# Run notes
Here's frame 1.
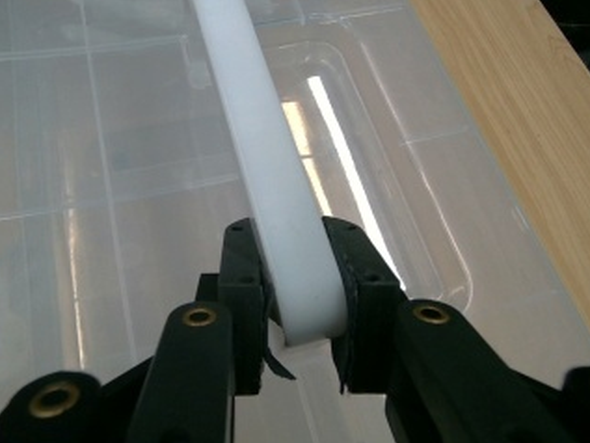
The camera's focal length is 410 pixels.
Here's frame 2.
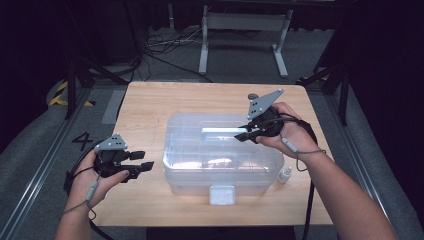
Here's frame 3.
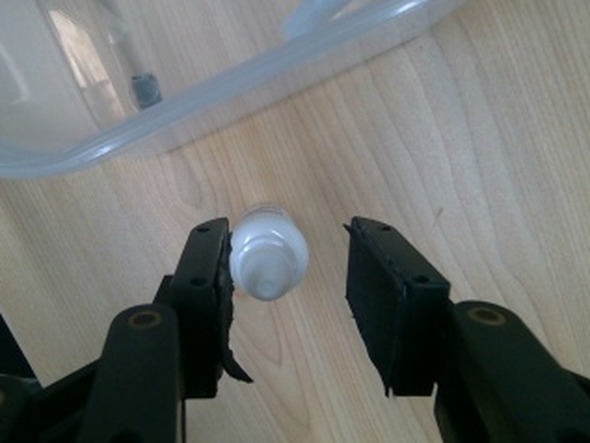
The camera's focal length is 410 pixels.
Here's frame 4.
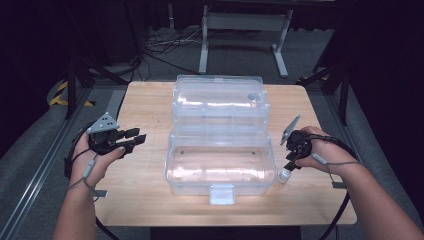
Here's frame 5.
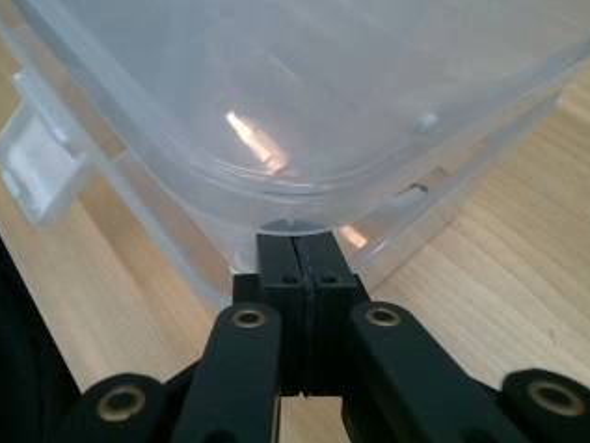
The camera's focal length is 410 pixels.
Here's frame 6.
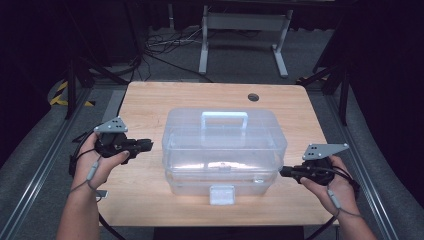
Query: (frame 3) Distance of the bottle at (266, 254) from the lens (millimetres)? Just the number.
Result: 98
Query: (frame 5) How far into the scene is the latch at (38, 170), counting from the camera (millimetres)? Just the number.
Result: 205
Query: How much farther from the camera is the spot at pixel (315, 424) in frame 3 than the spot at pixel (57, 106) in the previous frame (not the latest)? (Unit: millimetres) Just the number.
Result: 34
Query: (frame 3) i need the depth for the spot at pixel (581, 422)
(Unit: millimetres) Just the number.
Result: 50
